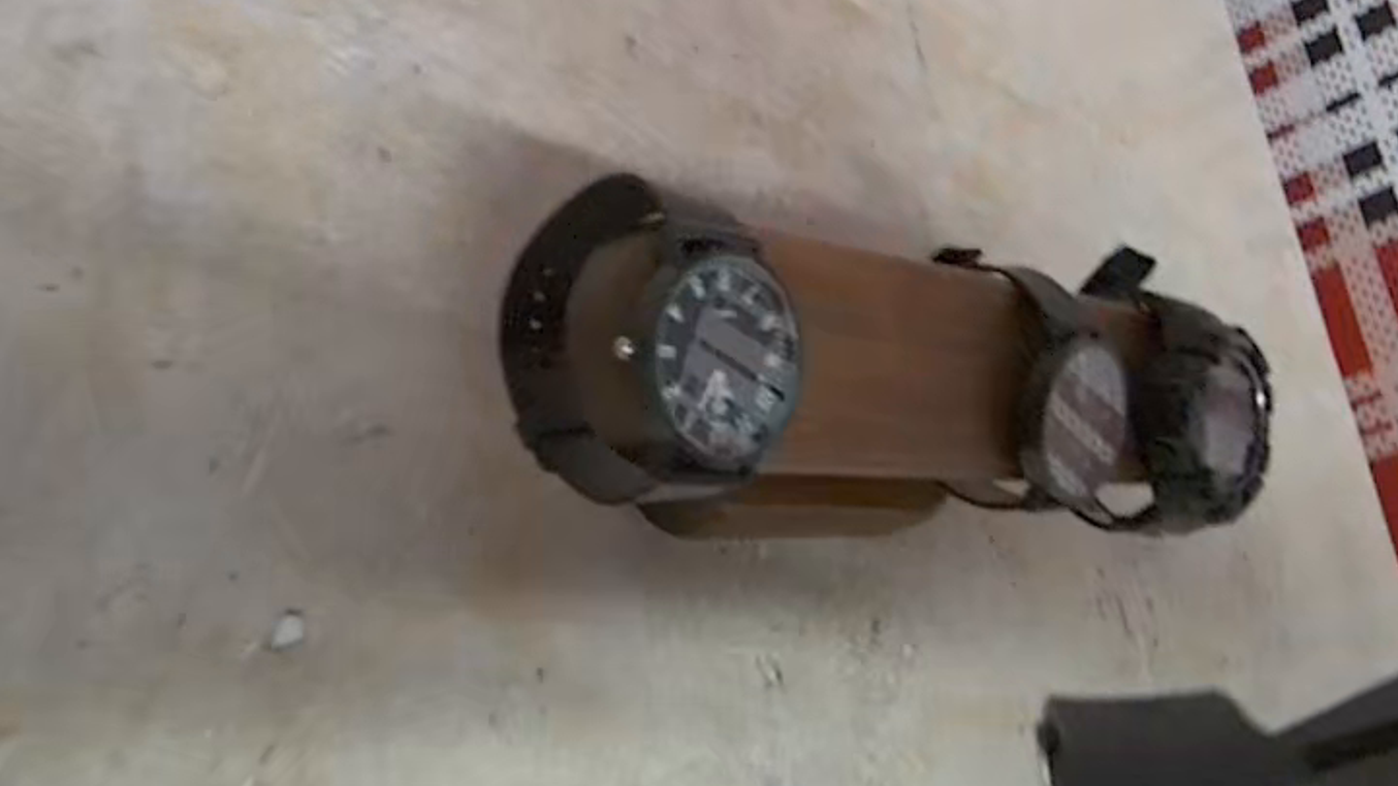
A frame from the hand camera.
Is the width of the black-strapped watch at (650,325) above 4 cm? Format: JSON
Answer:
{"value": true}
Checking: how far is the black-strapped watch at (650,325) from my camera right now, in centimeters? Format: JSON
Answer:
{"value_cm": 24.5}
